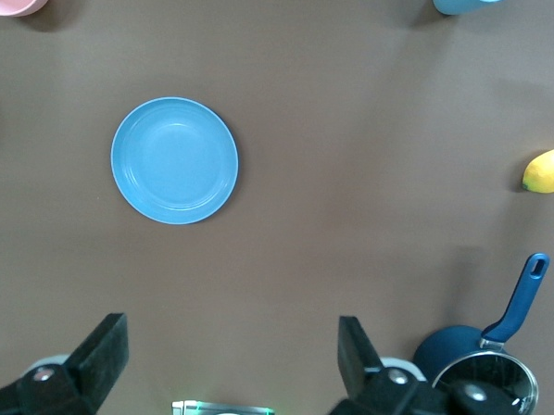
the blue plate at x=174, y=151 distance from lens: 57.5 cm
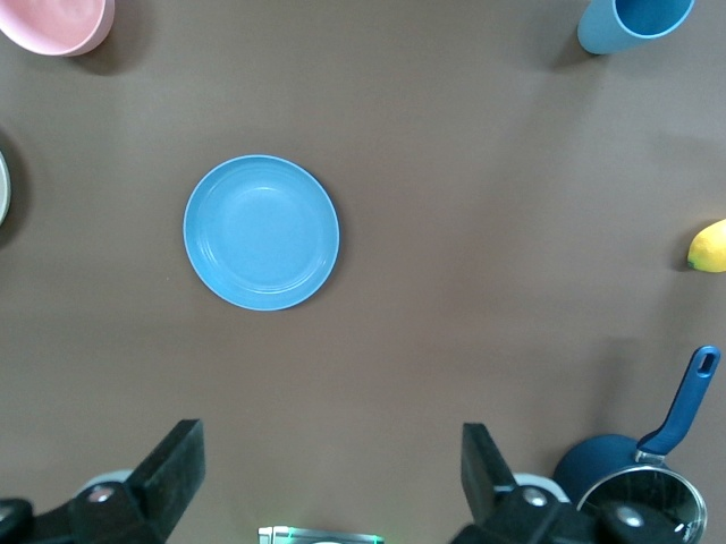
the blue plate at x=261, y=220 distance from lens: 57.5 cm
